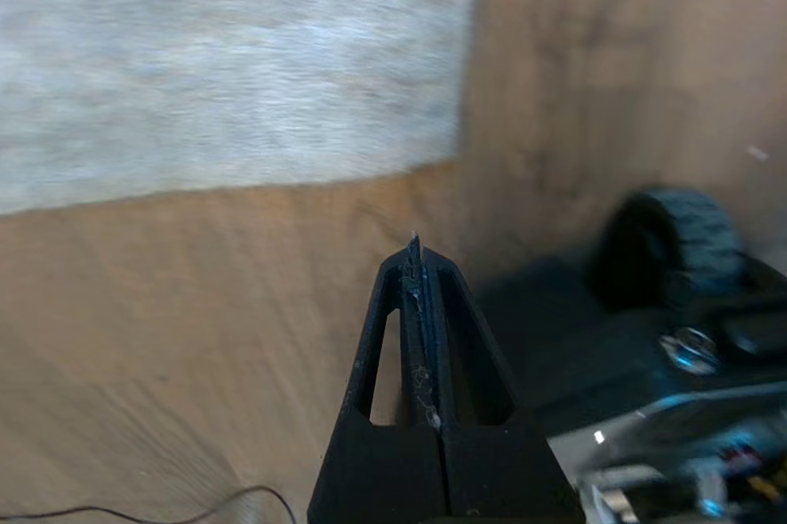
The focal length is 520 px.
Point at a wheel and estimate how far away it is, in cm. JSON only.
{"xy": [671, 249], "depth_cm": 46.4}
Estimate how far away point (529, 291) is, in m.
0.554
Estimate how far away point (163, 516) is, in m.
0.979
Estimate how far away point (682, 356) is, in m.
0.370
